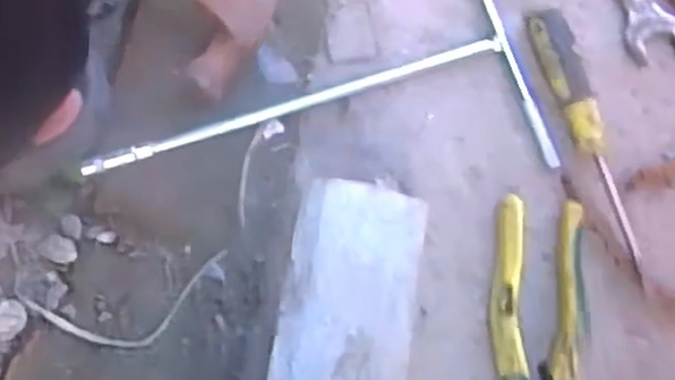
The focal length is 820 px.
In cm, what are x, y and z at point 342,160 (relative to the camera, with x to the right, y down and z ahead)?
(0.3, -2.0, 54.0)

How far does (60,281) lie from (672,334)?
0.388 meters

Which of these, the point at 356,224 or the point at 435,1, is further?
the point at 435,1

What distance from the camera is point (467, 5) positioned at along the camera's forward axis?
0.566 metres

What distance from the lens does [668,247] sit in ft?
1.761

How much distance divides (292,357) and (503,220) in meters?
0.157

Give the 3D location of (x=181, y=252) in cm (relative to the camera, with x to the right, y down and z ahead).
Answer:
(-10.2, 4.0, 52.7)

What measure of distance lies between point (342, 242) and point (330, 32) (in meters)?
0.160

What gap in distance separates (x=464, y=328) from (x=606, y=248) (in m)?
0.103

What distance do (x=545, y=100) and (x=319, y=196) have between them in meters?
0.169

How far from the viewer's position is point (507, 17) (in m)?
0.560

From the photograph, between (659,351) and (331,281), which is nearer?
(331,281)

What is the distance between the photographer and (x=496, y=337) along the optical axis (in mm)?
506

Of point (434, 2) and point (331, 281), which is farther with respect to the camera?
point (434, 2)

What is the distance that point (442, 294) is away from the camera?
1.708ft

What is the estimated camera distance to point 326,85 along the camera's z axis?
1.796ft

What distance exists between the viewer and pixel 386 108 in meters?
0.547

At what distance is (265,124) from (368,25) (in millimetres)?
99

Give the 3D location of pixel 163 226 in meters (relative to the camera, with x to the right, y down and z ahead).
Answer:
(-0.115, 0.024, 0.531)

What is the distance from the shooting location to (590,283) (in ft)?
1.731

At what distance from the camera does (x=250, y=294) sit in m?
0.519
